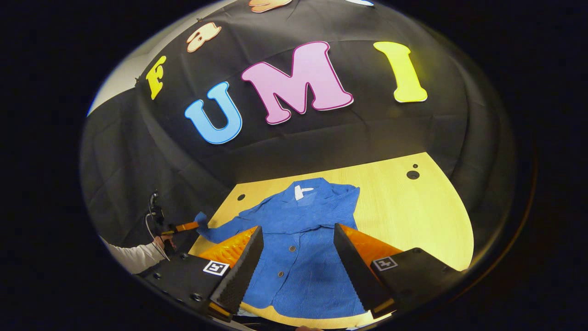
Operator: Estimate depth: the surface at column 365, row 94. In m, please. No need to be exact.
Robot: 0.40 m
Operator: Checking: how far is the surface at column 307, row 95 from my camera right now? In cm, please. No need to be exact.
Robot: 45 cm
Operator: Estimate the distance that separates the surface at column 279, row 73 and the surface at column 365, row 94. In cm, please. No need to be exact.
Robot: 31 cm
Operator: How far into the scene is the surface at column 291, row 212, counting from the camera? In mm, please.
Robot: 538 mm
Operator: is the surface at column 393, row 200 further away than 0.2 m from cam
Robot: Yes
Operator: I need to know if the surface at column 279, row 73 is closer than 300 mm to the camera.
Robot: No
